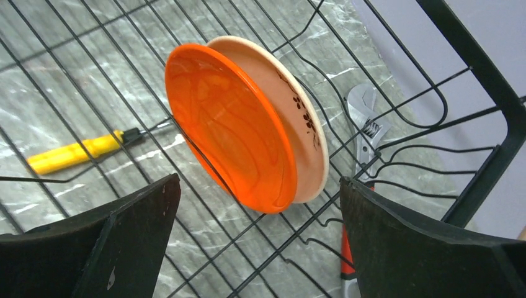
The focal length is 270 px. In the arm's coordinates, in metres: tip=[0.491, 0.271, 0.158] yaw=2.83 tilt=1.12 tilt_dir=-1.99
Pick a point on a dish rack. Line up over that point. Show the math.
Dish rack: at (324, 218)
Going straight down, the gripper lands at: (234, 195)
Error right in the image ≈ 0.105 m
Error up in the image ≈ -0.023 m
Image right, in the arm's axes = (cos(yaw), sin(yaw)) = (cos(2.83), sin(2.83)) = (-0.952, 0.307)
Image up, in the arm's axes = (-sin(yaw), cos(yaw)) = (-0.307, -0.952)
Move = error right * image right + error up * image up = 0.105 * (-0.952, 0.307) + (-0.023) * (-0.307, -0.952) = (-0.093, 0.054) m
Target = tip + move = (0.491, 0.271) + (-0.093, 0.054) = (0.398, 0.325) m
Distance to move = sqrt((-0.093)^2 + 0.054^2) = 0.108 m
Lined up before moving (within 0.02 m)? 0.108 >= 0.02, so no
